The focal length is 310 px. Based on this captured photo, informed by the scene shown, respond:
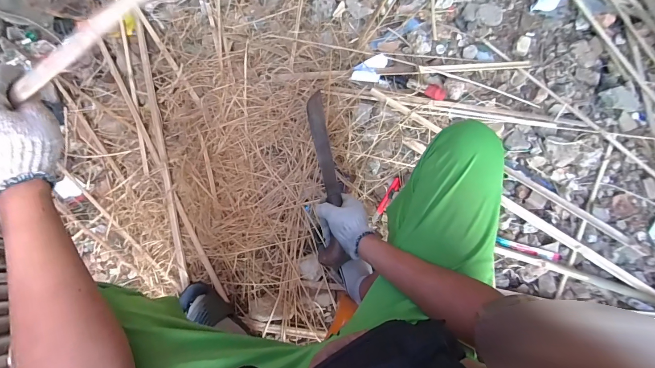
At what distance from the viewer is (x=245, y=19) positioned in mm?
1115

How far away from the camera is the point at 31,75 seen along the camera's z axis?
345 mm

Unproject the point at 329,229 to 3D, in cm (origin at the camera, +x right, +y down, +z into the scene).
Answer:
(0.4, 9.1, 62.3)

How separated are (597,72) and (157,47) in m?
1.459

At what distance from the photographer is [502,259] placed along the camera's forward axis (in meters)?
0.866

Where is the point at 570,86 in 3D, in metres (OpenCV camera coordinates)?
(0.806, -0.323, 1.032)

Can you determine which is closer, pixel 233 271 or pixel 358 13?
pixel 233 271

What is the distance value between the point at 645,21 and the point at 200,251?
5.390 feet

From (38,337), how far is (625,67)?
1558mm

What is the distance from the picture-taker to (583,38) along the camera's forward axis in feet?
3.587

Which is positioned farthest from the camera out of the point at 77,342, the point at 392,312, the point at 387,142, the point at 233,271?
the point at 387,142

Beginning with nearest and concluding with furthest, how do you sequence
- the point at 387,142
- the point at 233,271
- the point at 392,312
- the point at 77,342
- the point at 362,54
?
the point at 77,342
the point at 392,312
the point at 233,271
the point at 387,142
the point at 362,54

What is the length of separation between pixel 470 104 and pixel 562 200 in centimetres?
38.1

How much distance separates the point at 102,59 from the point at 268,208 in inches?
29.23

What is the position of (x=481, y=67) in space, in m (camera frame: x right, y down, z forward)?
(0.520, -0.393, 1.055)

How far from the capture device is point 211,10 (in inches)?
43.34

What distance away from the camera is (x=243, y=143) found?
0.928 meters

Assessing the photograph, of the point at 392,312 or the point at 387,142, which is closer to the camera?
the point at 392,312

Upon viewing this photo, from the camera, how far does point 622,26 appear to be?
1.098 metres

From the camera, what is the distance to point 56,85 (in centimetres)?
97.5

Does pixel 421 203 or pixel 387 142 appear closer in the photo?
pixel 421 203

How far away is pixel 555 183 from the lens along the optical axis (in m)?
0.925

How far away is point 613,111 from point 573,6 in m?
0.453
